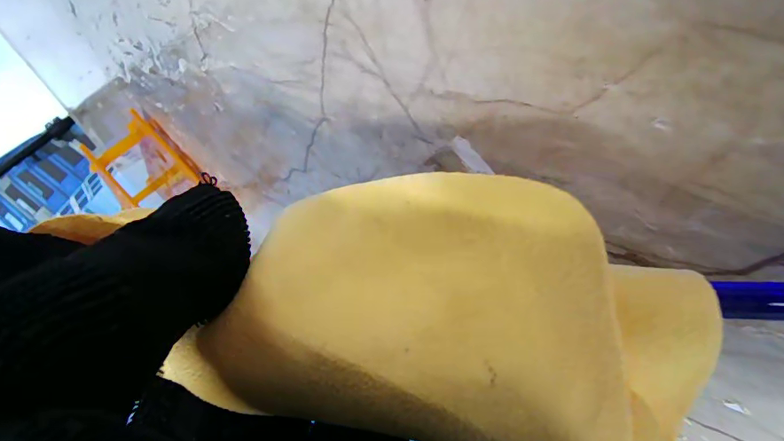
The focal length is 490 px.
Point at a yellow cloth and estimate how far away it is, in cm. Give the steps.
Location: (435, 322)
Endpoints: (250, 268), (714, 364)
Apparent span = sqrt((714 - 250)^2 + (364 - 268)^2) = 474 px
Real span ≈ 7.6 cm
Distance = focal length * real span / apparent span = 490 * 7.6 / 474 = 7.9 cm
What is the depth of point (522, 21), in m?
0.084
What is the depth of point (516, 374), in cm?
6.8
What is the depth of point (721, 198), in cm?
8.1
